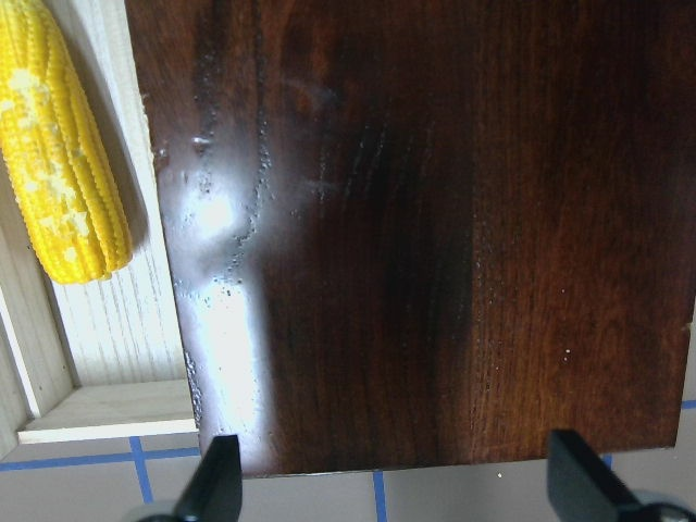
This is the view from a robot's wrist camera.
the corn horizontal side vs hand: Left
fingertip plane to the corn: 5in
